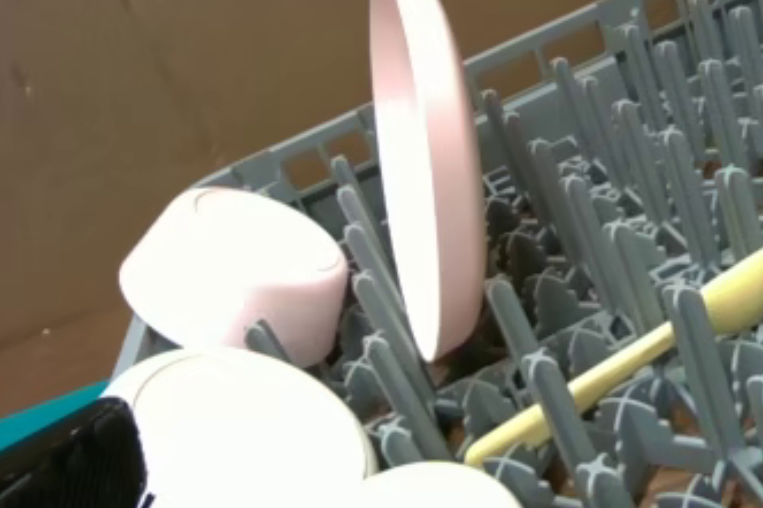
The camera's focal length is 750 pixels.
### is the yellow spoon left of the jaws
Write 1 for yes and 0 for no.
0

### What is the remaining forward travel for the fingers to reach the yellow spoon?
Approx. 173 millimeters

